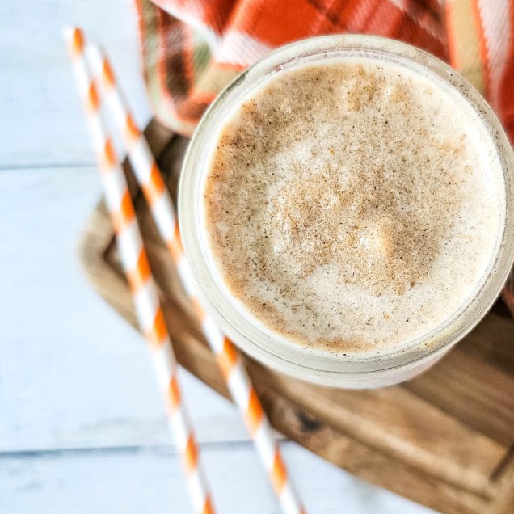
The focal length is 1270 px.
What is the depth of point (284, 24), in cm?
42.0
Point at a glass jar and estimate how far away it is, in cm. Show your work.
Pixel: (259, 331)
Edges: (335, 386), (352, 35)
Size in the image = √((352 - 335)² + (386 - 35)²) = 351 px
True size ≈ 10.4 cm
Distance from the camera = focal length · true size / size in the image = 1270 · 10.4 / 351 = 37.6 cm
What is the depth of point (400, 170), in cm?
37.9
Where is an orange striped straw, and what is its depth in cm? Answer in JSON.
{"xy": [142, 284], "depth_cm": 41.7}
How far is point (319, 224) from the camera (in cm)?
37.3
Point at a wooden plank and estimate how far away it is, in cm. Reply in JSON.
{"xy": [366, 429], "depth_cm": 42.6}
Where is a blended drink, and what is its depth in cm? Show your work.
Pixel: (347, 209)
Edges: (342, 386), (360, 37)
Size in the image = √((360 - 342)² + (386 - 37)²) = 349 px
True size ≈ 10.4 cm
Distance from the camera = focal length · true size / size in the image = 1270 · 10.4 / 349 = 37.8 cm
